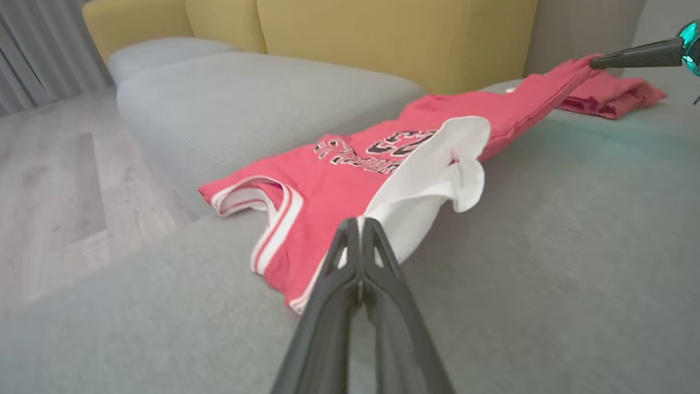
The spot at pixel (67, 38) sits 100in from the camera.
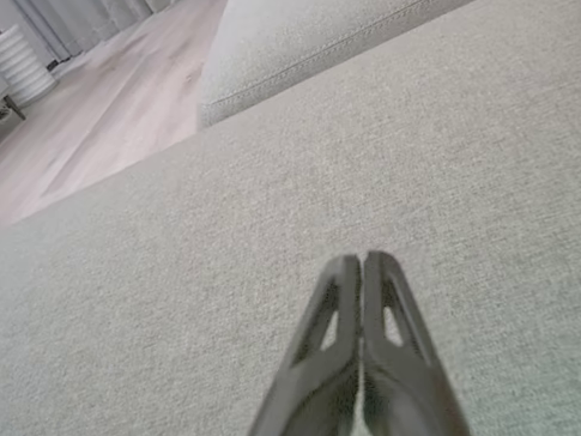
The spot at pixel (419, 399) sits 3in from the camera.
